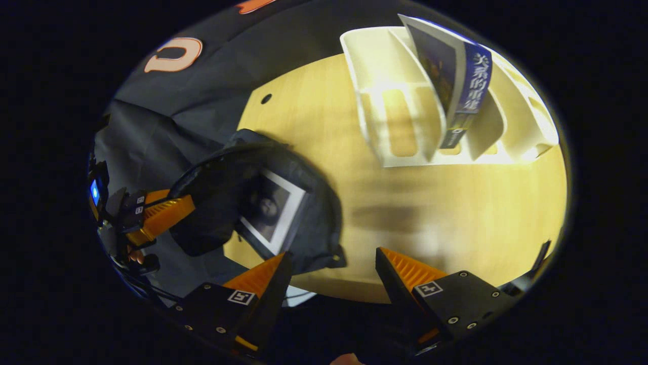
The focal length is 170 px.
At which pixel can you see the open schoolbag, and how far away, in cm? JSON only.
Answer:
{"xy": [314, 203], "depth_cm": 29.0}

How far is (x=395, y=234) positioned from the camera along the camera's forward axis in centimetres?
23.7

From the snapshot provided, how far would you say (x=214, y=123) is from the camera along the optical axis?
26.96 inches

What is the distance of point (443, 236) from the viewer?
0.20 m

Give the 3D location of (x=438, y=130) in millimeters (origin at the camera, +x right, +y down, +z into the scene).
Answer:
(199, -112, 220)

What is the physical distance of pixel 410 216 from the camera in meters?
0.23

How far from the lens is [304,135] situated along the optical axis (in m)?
0.37

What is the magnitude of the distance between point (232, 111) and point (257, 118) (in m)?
0.37

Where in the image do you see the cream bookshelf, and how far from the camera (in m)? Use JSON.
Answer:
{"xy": [400, 111], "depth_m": 0.261}

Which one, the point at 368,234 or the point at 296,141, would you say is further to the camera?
the point at 296,141

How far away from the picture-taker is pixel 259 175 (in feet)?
1.13

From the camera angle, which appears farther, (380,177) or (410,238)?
(380,177)

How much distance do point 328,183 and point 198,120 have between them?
85.8cm

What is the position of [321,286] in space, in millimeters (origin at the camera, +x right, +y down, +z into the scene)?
(-7, 231, 276)

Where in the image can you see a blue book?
[458,86]

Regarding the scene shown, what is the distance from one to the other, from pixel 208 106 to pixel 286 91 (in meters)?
0.50

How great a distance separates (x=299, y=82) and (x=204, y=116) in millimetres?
594

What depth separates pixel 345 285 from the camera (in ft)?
0.84

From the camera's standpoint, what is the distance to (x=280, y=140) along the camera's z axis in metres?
0.40

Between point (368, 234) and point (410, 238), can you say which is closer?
point (410, 238)
